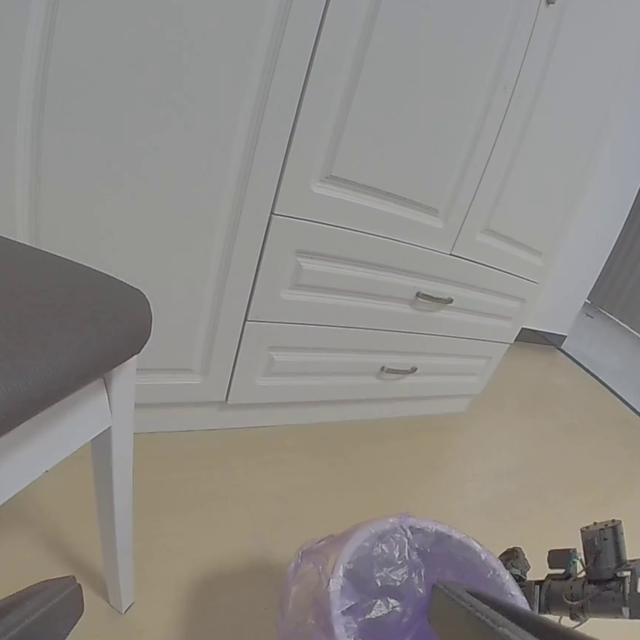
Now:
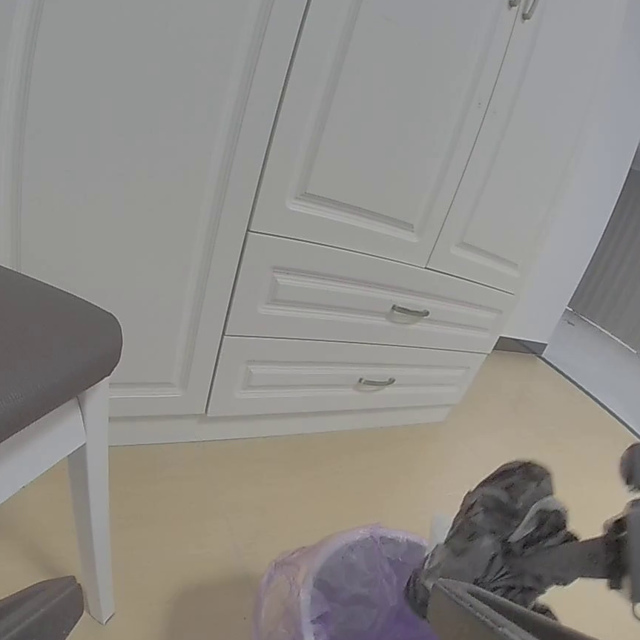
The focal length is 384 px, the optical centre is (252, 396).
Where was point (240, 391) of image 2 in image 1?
[262, 378]
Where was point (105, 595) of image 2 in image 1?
[126, 583]
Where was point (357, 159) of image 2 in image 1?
[382, 141]
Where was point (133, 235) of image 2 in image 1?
[155, 217]
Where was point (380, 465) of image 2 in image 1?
[401, 455]
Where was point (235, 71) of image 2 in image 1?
[259, 51]
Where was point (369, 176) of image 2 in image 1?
[394, 159]
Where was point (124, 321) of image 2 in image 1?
[151, 297]
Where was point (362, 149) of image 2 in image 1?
[387, 131]
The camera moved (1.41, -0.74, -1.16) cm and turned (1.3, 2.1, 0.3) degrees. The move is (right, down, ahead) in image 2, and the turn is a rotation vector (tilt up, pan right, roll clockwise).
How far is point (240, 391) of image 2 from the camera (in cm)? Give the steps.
Match in image 1: (262, 378)
Lens distortion: small
Corrected for the turn = (262, 378) rotated by (-1.3, -2.1, -0.3) degrees = (248, 387)
Shift in x = 248 − 240 = 8 px, too small to triangulate
Depth by eye ≈ 75.5 cm
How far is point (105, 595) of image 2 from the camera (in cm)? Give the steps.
Match in image 1: (126, 583)
Lens distortion: too large to triangulate
Depth by eye ≈ 42.4 cm
